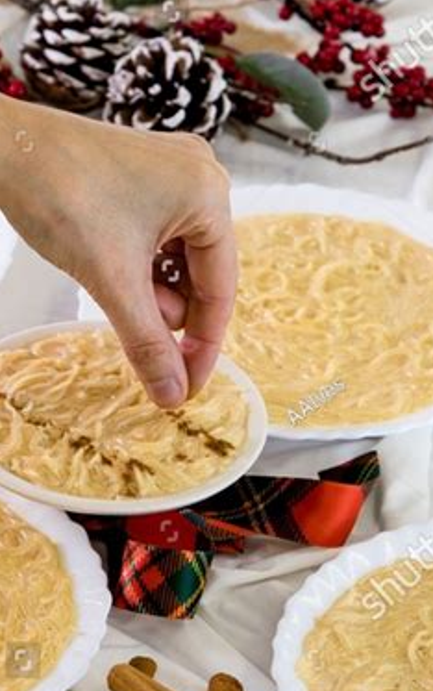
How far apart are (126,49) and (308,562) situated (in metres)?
1.27

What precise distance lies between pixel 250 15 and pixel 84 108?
1.70 feet

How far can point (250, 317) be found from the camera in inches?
103

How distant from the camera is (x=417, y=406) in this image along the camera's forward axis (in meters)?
2.41

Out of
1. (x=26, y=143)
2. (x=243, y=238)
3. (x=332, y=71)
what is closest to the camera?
(x=26, y=143)

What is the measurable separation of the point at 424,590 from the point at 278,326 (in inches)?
23.7

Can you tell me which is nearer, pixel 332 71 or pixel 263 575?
pixel 263 575

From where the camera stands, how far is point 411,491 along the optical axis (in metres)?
2.31

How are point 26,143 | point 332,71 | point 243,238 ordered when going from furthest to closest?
point 332,71
point 243,238
point 26,143

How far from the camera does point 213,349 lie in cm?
211

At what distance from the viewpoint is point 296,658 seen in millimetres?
1990

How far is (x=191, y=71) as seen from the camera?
2.98 m

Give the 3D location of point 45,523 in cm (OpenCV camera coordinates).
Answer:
(-21, 22, 215)

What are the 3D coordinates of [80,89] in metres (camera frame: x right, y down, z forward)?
(-0.25, -0.47, 3.15)

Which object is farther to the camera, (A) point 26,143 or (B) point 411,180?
(B) point 411,180

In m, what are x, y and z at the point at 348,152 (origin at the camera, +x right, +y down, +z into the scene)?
(0.24, -0.35, 3.15)

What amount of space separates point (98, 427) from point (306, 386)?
0.41 meters

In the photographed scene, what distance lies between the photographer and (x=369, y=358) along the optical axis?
2.53m

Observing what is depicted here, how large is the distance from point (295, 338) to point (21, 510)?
1.94 ft

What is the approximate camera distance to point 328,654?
6.59 ft

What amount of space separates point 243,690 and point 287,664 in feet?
0.25

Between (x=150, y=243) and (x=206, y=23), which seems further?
(x=206, y=23)

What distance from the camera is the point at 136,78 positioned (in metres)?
2.96
